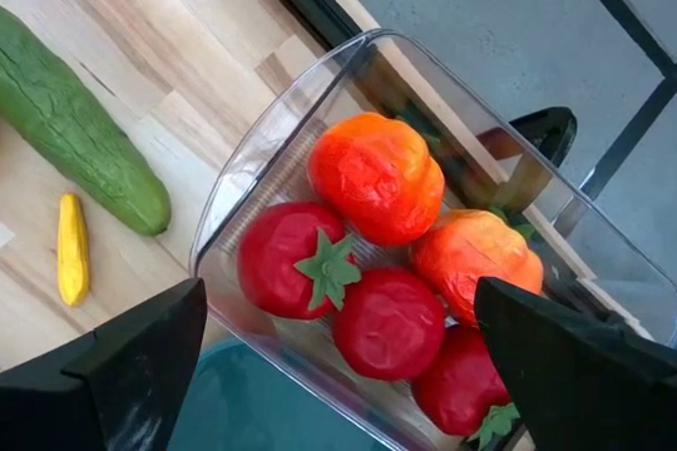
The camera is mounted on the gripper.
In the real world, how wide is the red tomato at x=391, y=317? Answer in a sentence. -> I'd estimate 57 mm.
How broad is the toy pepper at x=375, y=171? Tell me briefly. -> Best guess: 78 mm.
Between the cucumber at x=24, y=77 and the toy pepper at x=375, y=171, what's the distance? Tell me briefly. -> Around 190 mm, point to point.
